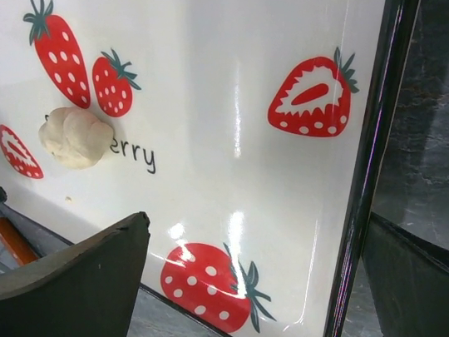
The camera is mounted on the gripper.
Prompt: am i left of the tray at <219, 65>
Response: No

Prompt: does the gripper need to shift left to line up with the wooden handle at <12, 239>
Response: Yes

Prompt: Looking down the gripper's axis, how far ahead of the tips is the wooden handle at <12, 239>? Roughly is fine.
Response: 0.12 metres

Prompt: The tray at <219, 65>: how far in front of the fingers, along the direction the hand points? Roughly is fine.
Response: 0.06 metres

